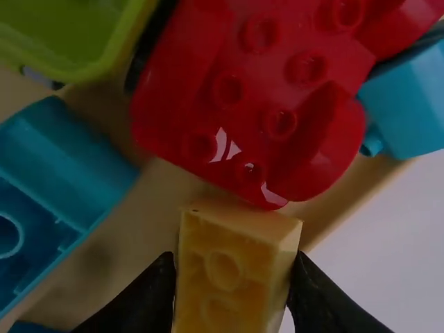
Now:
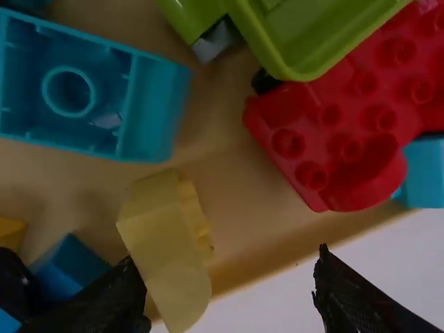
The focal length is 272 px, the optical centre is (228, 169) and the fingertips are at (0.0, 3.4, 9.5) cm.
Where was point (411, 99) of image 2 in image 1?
[338, 28]
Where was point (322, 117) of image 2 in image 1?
[222, 98]
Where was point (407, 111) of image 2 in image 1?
[341, 44]
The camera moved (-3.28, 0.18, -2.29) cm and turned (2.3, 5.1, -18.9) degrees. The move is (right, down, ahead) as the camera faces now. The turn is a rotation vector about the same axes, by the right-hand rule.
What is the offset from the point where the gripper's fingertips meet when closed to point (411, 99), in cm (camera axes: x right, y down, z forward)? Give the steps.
Match in image 1: (338, 28)
Lens distortion: small
With the camera's turn undone = (338, 28) rotated by (-2.3, -5.1, 18.9) degrees = (345, 83)
Disparity in x = 345 - 411 = -66 px
Pixels from centre = 345 - 228 = 117 px
Depth = (focal length * move right - pixels from centre * move ahead) / disparity = (272 * (-3.28) - 117 * (-2.29)) / (-66) = (-892.16 - (-267.93)) / (-66) = -624.23 / (-66) = 9.5 cm
Right of the camera ≈ 6.5 cm
Down from the camera ≈ -2.5 cm
Offset = (right, down, depth) - fingertips = (6.5, -2.5, 9.5) - (0.0, 3.4, 9.5) = (6.5, -5.9, 0.0) cm
Would closing now pinch that exact spot? no
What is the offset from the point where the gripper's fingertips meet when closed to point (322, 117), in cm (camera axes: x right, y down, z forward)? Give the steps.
Match in image 1: (222, 98)
Lens distortion: small
With the camera's turn undone = (222, 98) rotated by (-2.3, -5.1, 18.9) degrees = (220, 107)
Disparity in x = 220 - 322 = -102 px
Pixels from centre = 220 - 228 = -8 px
Depth = (focal length * move right - pixels from centre * move ahead) / disparity = (272 * (-3.28) - (-8) * (-2.29)) / (-102) = (-892.16 - 18.32) / (-102) = -910.48 / (-102) = 8.9 cm
Right of the camera = (x - centre x) * depth / focal length = (322 - 228) * 8.9 / 272 = 3.1 cm
Down from the camera = (y - centre y) * depth / focal length = (117 - 169) * 8.9 / 272 = -1.7 cm
Offset = (right, down, depth) - fingertips = (3.1, -1.7, 8.9) - (0.0, 3.4, 9.5) = (3.1, -5.1, -0.6) cm
Would closing now pinch that exact spot? no
